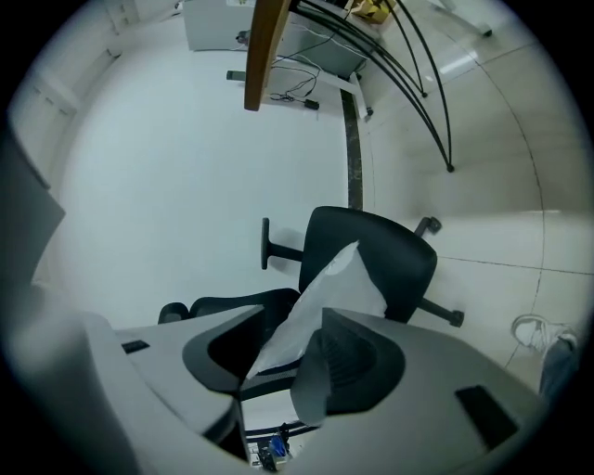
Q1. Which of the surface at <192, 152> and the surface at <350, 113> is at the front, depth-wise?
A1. surface at <192, 152>

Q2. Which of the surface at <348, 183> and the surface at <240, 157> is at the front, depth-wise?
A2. surface at <240, 157>

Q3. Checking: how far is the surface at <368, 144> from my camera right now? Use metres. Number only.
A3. 0.734

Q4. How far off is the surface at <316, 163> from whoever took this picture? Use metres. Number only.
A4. 0.770

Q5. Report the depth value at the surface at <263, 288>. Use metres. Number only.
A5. 0.706

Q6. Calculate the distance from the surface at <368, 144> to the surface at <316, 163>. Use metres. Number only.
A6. 0.370

